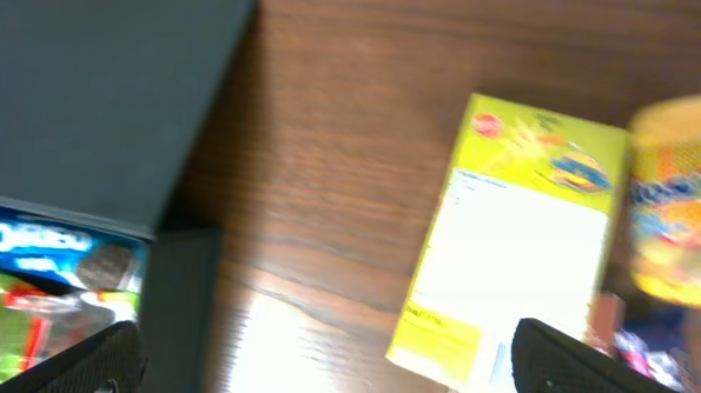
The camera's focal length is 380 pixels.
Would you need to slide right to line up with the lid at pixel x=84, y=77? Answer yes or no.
No
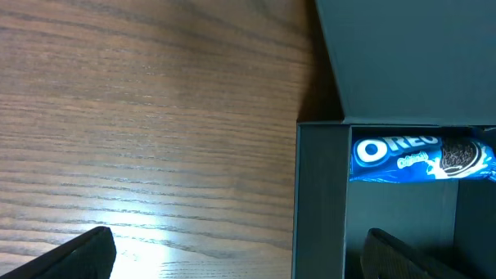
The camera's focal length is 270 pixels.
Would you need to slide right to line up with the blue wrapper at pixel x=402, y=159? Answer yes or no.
Yes
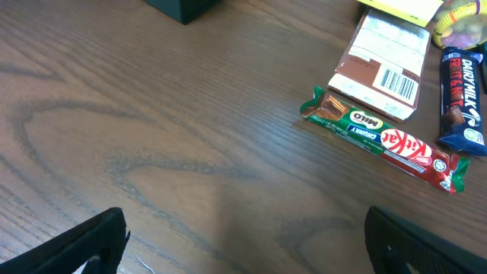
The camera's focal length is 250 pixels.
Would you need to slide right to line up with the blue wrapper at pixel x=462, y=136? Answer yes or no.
Yes
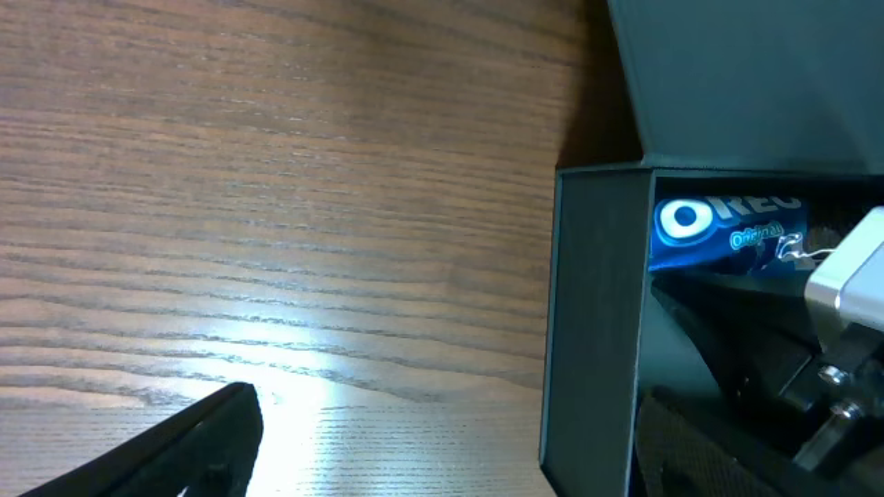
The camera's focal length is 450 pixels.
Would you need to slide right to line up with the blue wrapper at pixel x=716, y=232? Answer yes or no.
Yes
